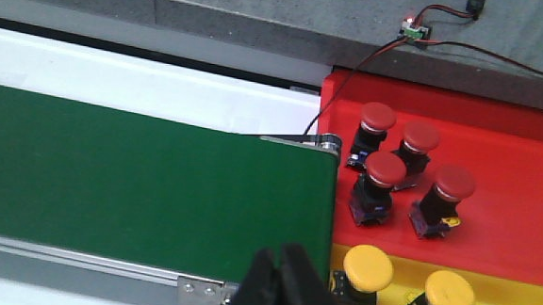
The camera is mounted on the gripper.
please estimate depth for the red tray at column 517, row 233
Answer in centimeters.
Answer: ~49.1 centimeters
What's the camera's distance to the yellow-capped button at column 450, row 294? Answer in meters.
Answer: ~0.355 meters
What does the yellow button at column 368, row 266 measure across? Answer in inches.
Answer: ~1.5 inches
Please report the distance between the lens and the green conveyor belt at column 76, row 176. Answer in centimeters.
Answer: ~38.3 centimeters
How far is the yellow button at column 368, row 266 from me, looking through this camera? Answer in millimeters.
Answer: ~356 millimeters
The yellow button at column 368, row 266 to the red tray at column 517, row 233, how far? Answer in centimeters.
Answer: ~22.7 centimeters
